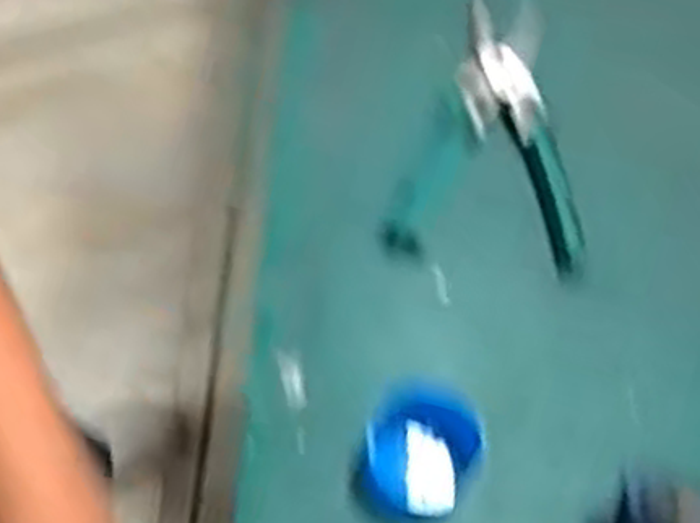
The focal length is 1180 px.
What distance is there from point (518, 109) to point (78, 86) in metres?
1.108

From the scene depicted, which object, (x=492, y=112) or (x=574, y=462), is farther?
(x=492, y=112)

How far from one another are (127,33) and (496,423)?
121.5 centimetres

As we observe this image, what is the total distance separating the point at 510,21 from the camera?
2.780 feet

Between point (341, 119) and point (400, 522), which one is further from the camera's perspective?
point (341, 119)

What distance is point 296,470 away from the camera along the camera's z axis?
0.699m

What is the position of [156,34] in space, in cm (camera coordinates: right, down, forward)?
(-29.4, -34.4, 178.6)

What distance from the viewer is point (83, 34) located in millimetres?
1782

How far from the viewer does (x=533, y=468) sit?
72.3 cm

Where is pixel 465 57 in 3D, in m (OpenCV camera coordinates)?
(0.080, -0.141, 0.826)

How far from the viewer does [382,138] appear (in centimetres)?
80.2

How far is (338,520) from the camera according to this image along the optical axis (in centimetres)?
69.8

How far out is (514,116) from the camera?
802 millimetres

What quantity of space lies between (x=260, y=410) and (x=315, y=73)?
0.801 feet

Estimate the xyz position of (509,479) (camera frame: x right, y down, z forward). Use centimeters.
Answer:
(9.6, 13.2, 72.1)

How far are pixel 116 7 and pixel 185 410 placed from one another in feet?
2.213

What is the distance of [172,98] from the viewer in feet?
5.766

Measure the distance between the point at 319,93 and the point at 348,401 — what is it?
221mm

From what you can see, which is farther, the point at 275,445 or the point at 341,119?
the point at 341,119

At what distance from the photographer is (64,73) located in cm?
177.1

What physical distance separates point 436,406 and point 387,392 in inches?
1.48
